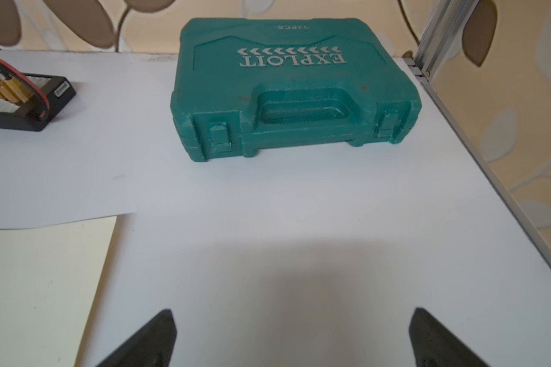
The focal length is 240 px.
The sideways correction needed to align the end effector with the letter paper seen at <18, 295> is 18.1 cm left.
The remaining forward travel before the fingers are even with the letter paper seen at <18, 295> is 4.9 cm.
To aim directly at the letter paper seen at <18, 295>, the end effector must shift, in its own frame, down.
